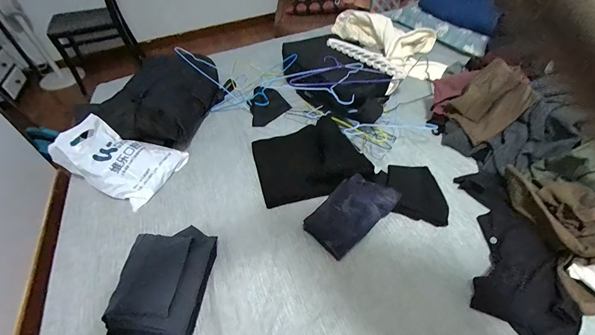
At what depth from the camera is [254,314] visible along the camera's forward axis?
611mm

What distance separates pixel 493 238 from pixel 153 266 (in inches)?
29.38

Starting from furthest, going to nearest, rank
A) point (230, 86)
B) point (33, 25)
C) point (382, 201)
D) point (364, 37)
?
1. point (33, 25)
2. point (364, 37)
3. point (230, 86)
4. point (382, 201)

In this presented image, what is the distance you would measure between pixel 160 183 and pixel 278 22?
1.966 m

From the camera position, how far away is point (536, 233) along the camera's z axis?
65.4 centimetres

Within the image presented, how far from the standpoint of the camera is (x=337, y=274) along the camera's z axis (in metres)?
0.657

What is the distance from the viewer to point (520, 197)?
0.701 m

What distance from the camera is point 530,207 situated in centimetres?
68.0

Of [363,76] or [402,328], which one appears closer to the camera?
[402,328]

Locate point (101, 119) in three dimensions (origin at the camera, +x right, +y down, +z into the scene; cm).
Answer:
(-61.0, -15.0, 92.3)

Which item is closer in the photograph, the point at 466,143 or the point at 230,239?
the point at 230,239

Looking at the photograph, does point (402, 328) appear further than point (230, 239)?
No

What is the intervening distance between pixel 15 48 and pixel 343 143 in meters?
2.428

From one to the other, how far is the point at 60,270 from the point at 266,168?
558 millimetres

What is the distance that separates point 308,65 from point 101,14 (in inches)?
63.77

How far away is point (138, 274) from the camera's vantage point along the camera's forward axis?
59.4 cm

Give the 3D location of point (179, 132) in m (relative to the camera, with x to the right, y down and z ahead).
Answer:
(-0.422, -0.127, 1.054)

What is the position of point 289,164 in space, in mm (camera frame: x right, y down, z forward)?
(-24, -8, 878)

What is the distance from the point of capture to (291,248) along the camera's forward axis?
0.707 metres

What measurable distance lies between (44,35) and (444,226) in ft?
9.034

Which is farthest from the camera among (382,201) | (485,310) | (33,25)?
(33,25)

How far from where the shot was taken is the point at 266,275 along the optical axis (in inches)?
26.38

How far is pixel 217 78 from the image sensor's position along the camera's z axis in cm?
126.0
